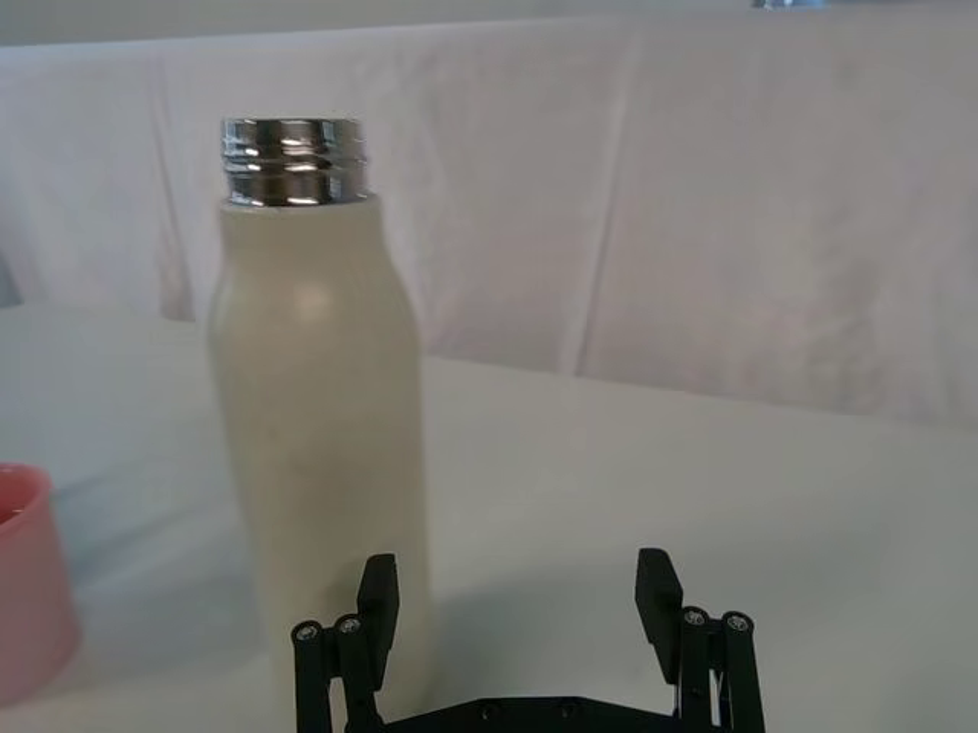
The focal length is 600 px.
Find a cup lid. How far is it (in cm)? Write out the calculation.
Position in the image: (28, 579)
Opposite edges: (40, 469), (40, 686)
Apparent size = 686 - 469 = 217 px
Real size ≈ 9.2 cm
Distance from the camera = focal length · real size / apparent size = 600 · 9.2 / 217 = 25.4 cm
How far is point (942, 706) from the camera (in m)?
0.254
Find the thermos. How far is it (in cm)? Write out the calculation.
Position in the image: (312, 414)
Opposite edges: (225, 428), (420, 407)
Apparent size = √((420 - 225)² + (428 - 407)²) = 196 px
Real size ≈ 6.5 cm
Distance from the camera = focal length · real size / apparent size = 600 · 6.5 / 196 = 19.9 cm
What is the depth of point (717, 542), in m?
0.352
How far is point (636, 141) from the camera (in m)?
0.518
